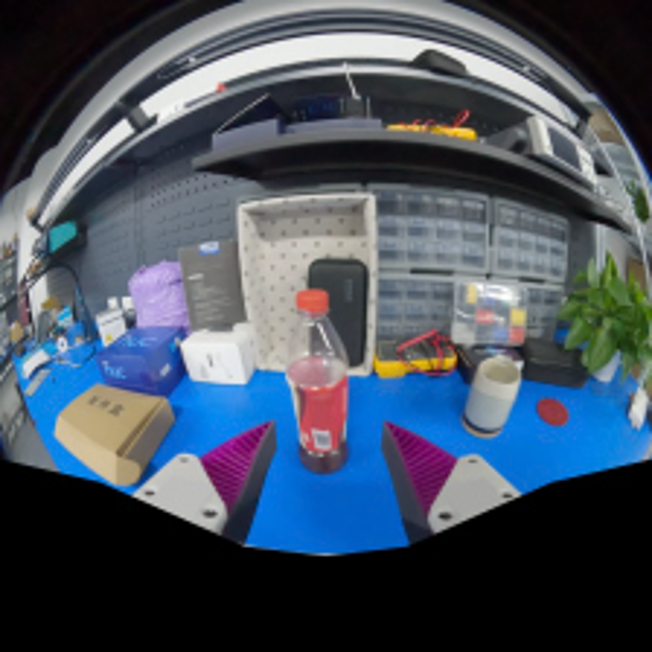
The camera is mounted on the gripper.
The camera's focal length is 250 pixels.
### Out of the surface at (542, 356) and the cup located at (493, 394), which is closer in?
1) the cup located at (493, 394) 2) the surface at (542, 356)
1) the cup located at (493, 394)

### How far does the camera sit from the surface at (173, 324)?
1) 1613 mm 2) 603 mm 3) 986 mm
2) 603 mm

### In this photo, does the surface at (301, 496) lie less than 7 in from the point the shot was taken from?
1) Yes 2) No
2) No

